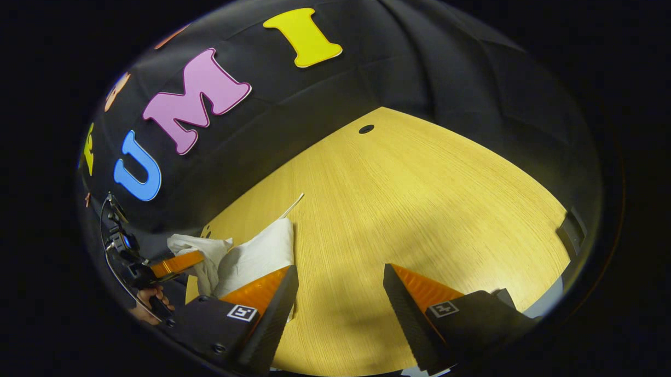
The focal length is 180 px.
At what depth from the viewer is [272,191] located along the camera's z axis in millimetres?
535

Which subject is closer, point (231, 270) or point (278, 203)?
point (231, 270)

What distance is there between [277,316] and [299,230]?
0.878 feet

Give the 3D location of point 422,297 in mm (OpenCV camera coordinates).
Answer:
(55, 76, 79)

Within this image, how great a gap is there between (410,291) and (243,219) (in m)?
0.553

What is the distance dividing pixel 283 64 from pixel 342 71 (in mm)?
178

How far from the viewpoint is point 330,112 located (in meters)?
0.533

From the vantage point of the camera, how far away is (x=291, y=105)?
470 millimetres

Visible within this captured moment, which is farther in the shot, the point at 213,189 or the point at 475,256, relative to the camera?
the point at 213,189

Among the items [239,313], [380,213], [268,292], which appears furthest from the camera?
[380,213]

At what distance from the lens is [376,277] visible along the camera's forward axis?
193mm

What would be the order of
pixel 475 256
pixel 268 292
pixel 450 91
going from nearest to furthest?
pixel 268 292 → pixel 475 256 → pixel 450 91

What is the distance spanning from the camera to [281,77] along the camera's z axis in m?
0.388

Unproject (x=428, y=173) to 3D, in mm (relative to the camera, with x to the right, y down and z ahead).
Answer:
(155, -30, 264)

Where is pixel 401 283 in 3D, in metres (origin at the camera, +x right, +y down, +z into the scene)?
(0.048, 0.077, 0.102)

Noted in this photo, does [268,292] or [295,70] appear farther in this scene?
[295,70]

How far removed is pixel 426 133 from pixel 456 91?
0.791 ft

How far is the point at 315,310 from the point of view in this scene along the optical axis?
193 millimetres

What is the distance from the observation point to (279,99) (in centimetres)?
44.0

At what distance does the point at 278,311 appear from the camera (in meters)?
0.078

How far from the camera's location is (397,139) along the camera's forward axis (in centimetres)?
37.9

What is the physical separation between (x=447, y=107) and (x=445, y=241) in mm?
492

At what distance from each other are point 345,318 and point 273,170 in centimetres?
59.5
